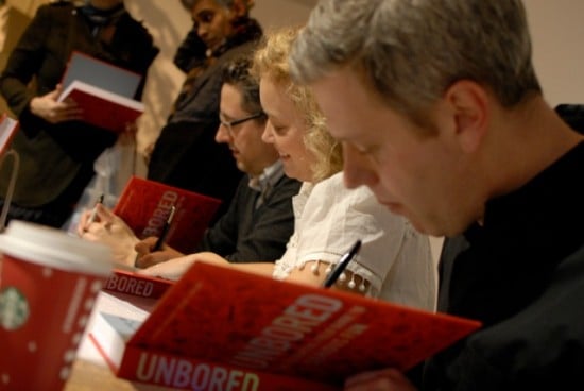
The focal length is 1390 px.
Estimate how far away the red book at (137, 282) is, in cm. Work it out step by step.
Endpoints: (107, 280), (168, 288)
Real size ≈ 8.0 cm
Apparent size = √((168 − 107)² + (288 − 280)²) = 62 px
Distance = focal length × real size / apparent size = 1390 × 8.0 / 62 = 179.4 cm
